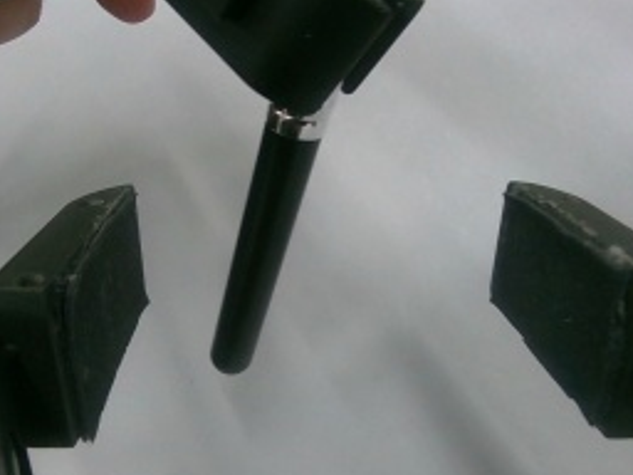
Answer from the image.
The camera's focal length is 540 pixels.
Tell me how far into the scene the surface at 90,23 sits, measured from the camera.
About 337 mm from the camera.
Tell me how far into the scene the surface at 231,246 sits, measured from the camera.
About 213 mm from the camera.
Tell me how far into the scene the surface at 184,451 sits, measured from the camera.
About 176 mm from the camera.
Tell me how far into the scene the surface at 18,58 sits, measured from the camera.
About 346 mm from the camera.
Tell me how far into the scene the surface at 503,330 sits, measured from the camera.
About 166 mm from the camera.
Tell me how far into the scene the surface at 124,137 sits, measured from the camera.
About 269 mm from the camera.
